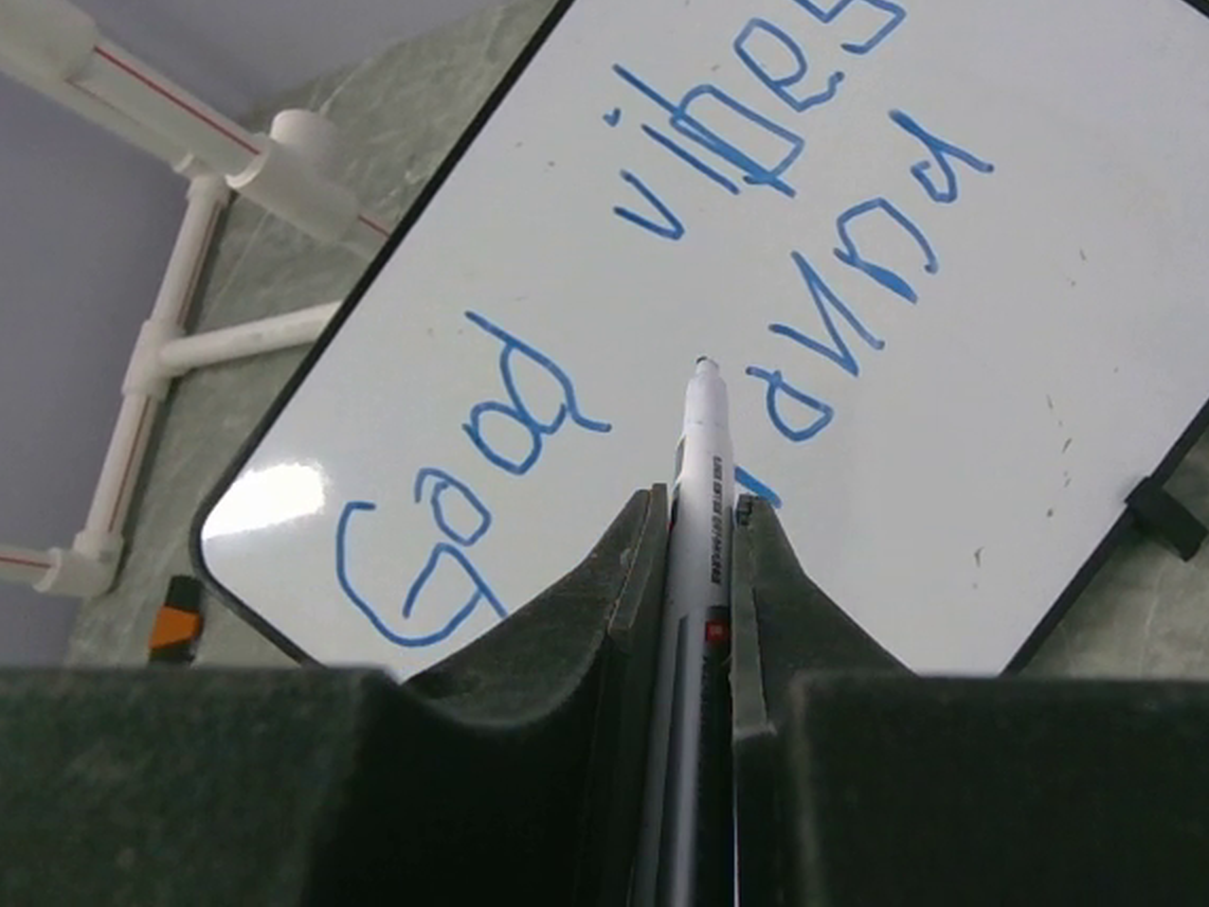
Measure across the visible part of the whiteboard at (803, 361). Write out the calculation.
Actual size ≈ 29.4 cm
Edge pixels: (476, 125), (1085, 565)
Apparent size = sqrt((1085 - 476)^2 + (565 - 125)^2) = 751 px
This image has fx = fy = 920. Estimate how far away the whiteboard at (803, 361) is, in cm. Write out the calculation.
Distance from the camera = focal length * actual size / apparent size = 920 * 29.4 / 751 = 36.0 cm
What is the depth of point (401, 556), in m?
0.369
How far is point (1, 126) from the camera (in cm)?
75.6
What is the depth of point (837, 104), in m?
0.356
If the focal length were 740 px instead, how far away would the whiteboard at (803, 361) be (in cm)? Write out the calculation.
Distance from the camera = focal length * actual size / apparent size = 740 * 29.4 / 751 = 29.0 cm
